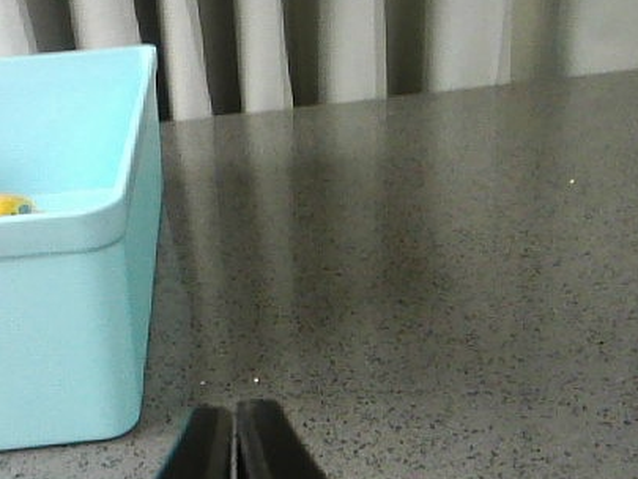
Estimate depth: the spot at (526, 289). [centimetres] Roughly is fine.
approx. 40 cm

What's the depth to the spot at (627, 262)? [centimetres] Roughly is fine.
approx. 42 cm

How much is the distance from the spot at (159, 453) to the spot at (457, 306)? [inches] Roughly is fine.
approx. 7 in

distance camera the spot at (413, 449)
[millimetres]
approx. 295 mm

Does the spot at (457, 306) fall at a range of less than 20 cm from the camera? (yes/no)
no

